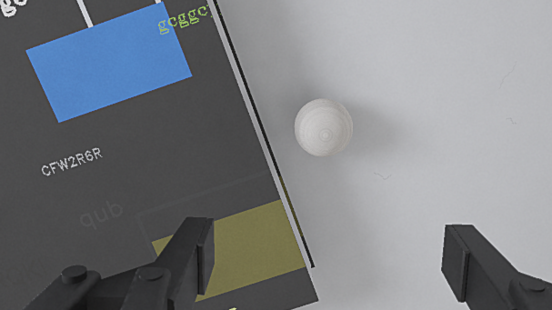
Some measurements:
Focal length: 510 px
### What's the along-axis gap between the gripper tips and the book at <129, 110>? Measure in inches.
roughly 3.0 in

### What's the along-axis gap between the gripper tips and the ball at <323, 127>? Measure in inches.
roughly 3.3 in

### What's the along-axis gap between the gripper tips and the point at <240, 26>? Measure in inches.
roughly 4.3 in

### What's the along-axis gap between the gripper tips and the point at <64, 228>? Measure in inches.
roughly 3.0 in

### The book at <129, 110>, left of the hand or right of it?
left

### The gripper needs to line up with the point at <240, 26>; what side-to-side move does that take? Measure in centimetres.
left: 3.4 cm

